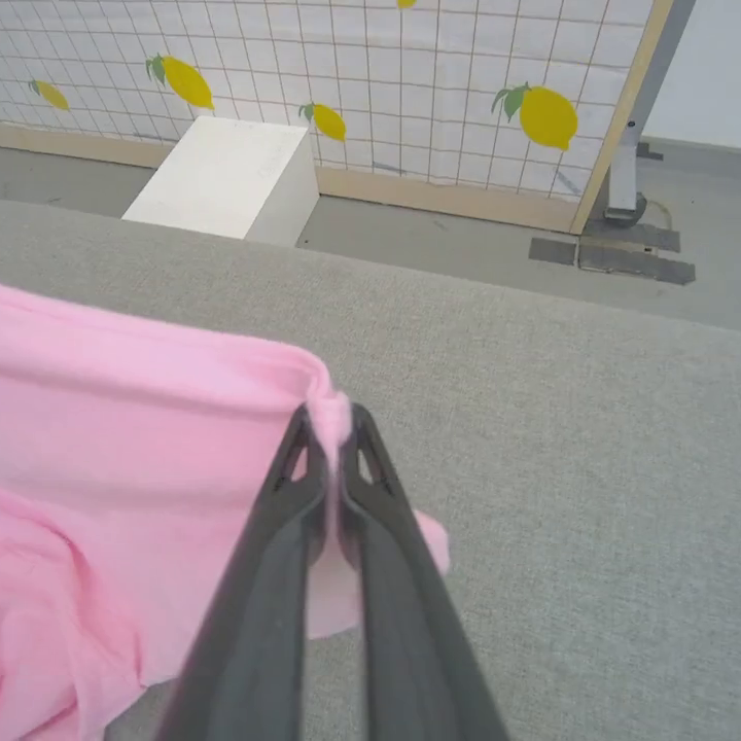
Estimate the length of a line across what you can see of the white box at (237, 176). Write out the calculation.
Real size ~ 27.4 cm
Edge pixels: (161, 164), (318, 190)
Apparent size = sqrt((318 - 161)**2 + (190 - 164)**2) = 159 px
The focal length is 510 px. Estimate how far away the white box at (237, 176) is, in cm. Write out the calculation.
Depth = focal length * real size / apparent size = 510 * 27.4 / 159 = 87.9 cm
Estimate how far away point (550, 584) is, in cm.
25.7
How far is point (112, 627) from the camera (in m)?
0.205
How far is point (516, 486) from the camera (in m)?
0.285
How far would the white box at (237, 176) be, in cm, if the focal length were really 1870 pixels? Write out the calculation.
Depth = focal length * real size / apparent size = 1870 * 27.4 / 159 = 322.3 cm
